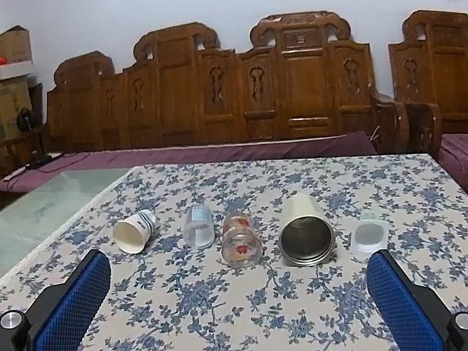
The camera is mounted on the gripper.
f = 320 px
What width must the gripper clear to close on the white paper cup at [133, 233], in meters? 0.069 m.
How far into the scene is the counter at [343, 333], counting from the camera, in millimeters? 346 mm.
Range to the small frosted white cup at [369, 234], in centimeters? 48.3 cm.
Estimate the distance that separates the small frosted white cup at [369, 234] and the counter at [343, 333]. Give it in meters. 0.188 m.
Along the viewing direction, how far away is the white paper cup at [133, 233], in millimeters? 573 mm.
